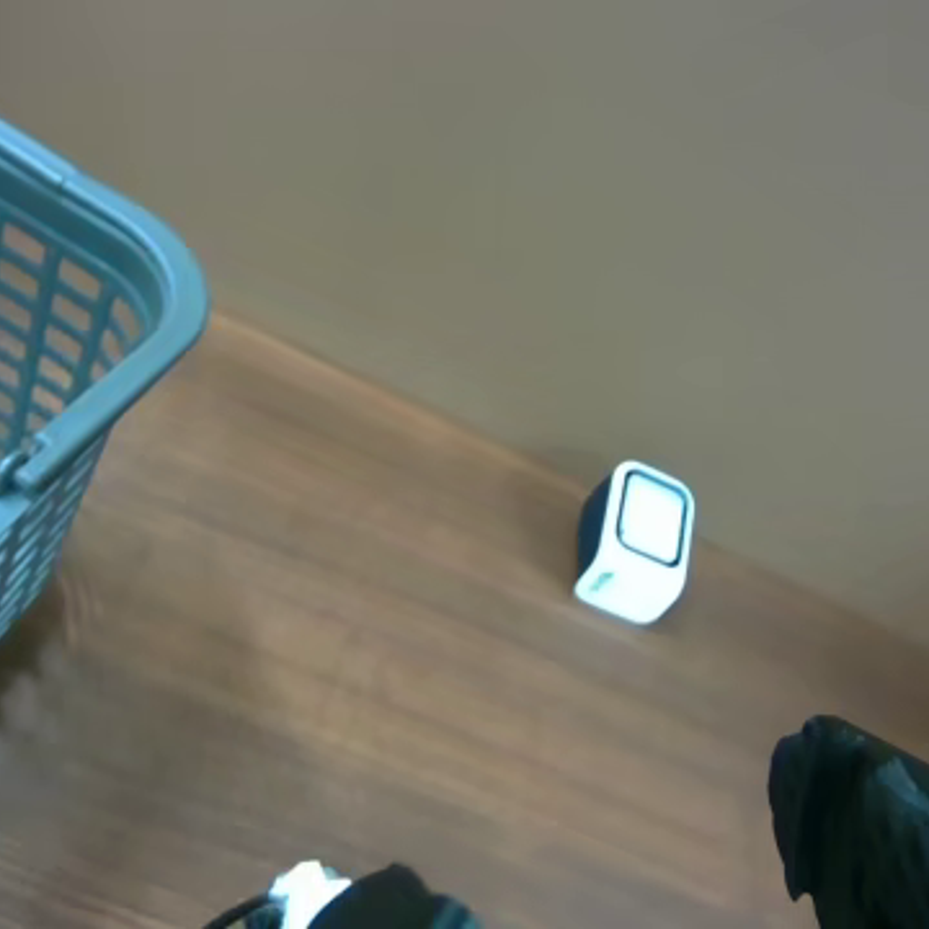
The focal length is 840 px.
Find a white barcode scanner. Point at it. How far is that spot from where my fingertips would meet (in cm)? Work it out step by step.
Where the fingertips would meet: pixel (388, 762), depth: about 9.5 cm
White barcode scanner: pixel (641, 504), depth: about 77.4 cm
Ahead = object depth - fingertip depth = 77.4 - 9.5 = 67.9 cm
Right of the fingertips: about 22.7 cm
Down from the fingertips: about 0.2 cm
Distance = sqrt(ahead^2 + right^2 + down^2) = sqrt(67.9^2 + 22.7^2 + 0.2^2) = 71.6 cm
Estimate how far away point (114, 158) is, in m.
0.73
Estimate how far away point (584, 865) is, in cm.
60.8
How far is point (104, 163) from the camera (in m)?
0.74
